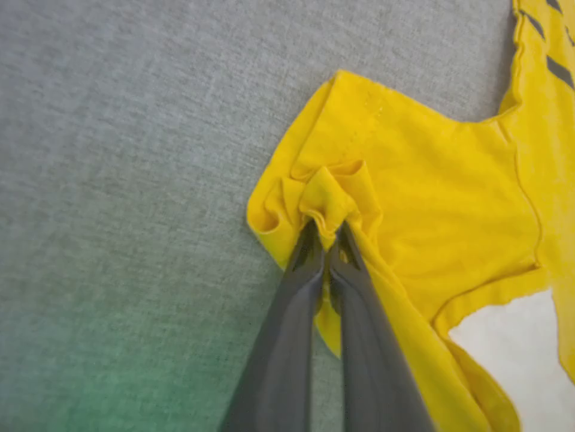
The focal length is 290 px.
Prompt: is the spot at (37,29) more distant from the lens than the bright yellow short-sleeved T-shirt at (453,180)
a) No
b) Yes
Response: a)

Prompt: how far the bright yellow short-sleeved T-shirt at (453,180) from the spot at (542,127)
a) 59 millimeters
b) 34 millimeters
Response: a)

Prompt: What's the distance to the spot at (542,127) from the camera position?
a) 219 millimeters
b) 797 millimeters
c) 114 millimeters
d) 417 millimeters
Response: c)

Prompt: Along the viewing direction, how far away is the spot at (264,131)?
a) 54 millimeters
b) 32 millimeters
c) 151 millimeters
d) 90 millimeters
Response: d)

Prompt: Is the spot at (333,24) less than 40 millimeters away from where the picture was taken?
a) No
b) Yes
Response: a)

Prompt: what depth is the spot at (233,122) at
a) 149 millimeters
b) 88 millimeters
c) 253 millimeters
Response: b)

